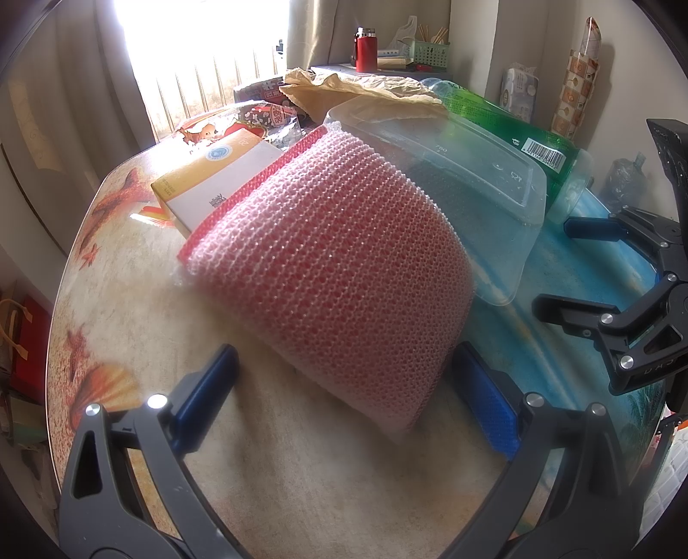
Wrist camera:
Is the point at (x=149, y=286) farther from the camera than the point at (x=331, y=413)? Yes
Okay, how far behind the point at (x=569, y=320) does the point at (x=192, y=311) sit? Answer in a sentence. The additional distance from the camera to the point at (x=192, y=311), beyond the point at (x=569, y=320), is 1.4 inches.
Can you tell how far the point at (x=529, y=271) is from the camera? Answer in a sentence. From the lens, the point at (x=529, y=271) is about 5.5 inches away.
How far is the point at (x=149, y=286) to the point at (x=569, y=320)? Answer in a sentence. The distance of the point at (x=149, y=286) from the point at (x=569, y=320) is about 10.5 inches.
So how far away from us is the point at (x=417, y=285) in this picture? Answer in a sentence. The photo places the point at (x=417, y=285) at a depth of 3.3 inches.
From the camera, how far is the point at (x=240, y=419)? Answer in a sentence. The depth at the point at (x=240, y=419) is 4.1 inches.
